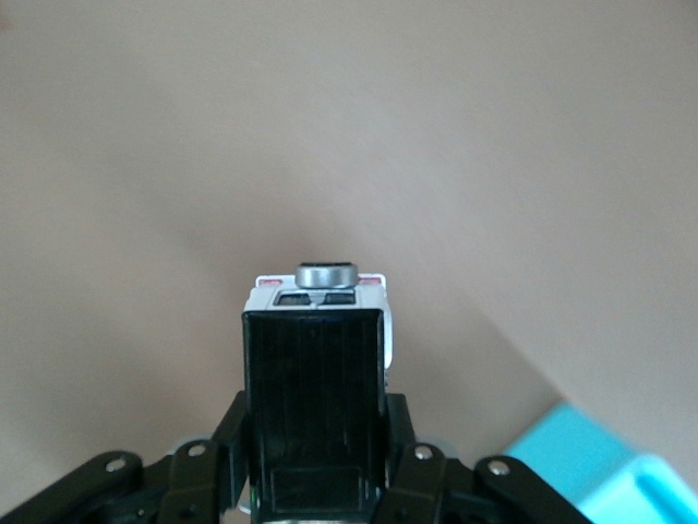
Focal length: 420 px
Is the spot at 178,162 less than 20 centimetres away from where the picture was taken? no
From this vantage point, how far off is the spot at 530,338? 34.3 centimetres
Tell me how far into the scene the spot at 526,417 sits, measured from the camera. 35.2 centimetres
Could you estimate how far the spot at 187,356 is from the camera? 34.4 centimetres
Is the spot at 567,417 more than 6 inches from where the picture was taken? yes
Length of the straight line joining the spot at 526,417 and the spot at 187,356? 28.6 centimetres
